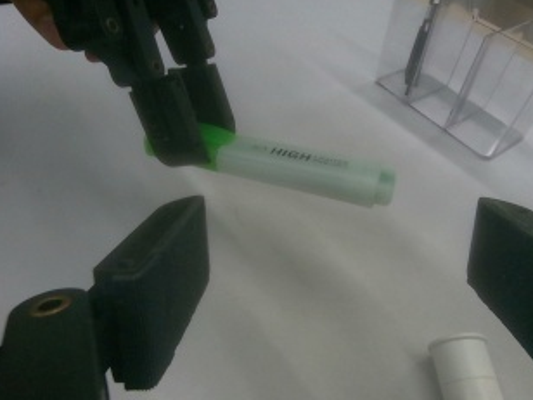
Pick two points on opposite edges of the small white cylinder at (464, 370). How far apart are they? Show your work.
Actual span ~ 2.5 cm
Opposite edges: (436, 379), (492, 363)
Span in the image = sqrt((492 - 436)**2 + (379 - 363)**2) = 58 px
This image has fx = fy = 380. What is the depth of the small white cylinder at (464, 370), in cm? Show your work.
Distance = focal length * actual span / span in the image = 380 * 2.5 / 58 = 16.4 cm
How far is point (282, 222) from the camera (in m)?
0.23
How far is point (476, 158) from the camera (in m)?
0.29
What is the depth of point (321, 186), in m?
0.17
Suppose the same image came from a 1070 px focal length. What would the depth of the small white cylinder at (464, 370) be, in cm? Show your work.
Distance = focal length * actual span / span in the image = 1070 * 2.5 / 58 = 46.1 cm
